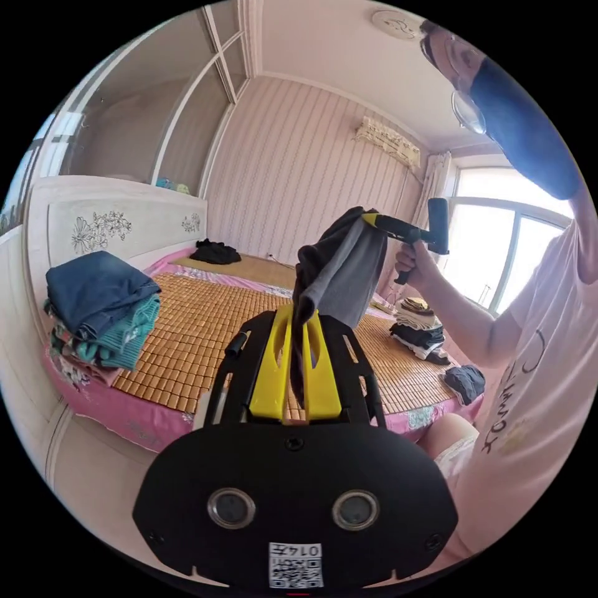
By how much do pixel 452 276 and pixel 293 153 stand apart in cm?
281.0

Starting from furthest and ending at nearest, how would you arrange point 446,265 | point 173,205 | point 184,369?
point 446,265, point 173,205, point 184,369

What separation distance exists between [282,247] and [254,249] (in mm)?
377

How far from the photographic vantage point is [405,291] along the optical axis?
2.562m

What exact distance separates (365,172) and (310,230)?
1.179 m

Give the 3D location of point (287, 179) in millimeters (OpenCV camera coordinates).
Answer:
(-169, -1590, 1880)

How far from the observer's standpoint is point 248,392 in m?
0.065

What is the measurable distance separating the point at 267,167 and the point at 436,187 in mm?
2486

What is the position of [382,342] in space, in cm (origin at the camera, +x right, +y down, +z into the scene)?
(51.8, 24.0, 102.8)

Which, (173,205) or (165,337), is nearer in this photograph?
(165,337)

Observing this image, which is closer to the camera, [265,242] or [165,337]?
[165,337]

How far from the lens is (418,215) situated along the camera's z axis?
2192 mm

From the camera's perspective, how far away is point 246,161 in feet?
5.533

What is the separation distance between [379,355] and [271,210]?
6.724 feet

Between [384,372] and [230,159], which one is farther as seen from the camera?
[230,159]

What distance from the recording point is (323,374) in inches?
2.94

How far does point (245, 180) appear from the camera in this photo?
180.1 cm

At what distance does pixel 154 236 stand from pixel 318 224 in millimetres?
1901

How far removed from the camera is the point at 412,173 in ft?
6.334

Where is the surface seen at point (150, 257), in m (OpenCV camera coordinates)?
(-1.105, -0.350, 0.970)

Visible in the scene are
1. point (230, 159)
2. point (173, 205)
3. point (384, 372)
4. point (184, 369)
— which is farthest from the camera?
point (230, 159)

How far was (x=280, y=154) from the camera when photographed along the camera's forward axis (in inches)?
67.01

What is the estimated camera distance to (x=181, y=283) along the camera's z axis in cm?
94.6
